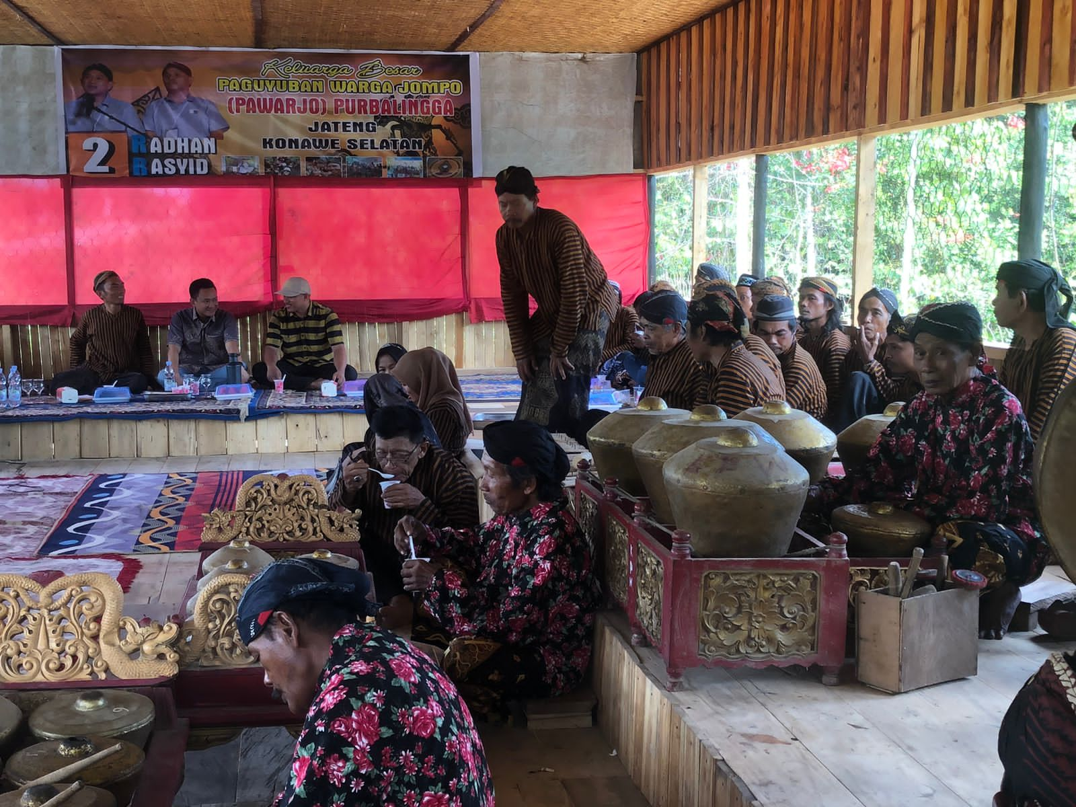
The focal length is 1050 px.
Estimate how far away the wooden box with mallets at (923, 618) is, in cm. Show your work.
Endpoints: (917, 548), (917, 689)
Actual size ≈ 32.2 cm
Size in the image = 689 - 548 = 141 px
Distance = focal length × actual size / size in the image = 1050 × 32.2 / 141 = 239.8 cm
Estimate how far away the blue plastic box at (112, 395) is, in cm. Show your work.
Endpoints: (92, 396), (132, 395)
Actual size ≈ 25.9 cm
Size in the image = √((132 - 92)² + (396 - 395)²) = 40 px
Distance = focal length × actual size / size in the image = 1050 × 25.9 / 40 = 679.9 cm
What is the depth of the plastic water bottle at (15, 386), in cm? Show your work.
Endpoints: (14, 364), (13, 407)
Actual size ≈ 28.7 cm
Size in the image = √((14 - 13)² + (407 - 364)²) = 43 px
Distance = focal length × actual size / size in the image = 1050 × 28.7 / 43 = 700.8 cm
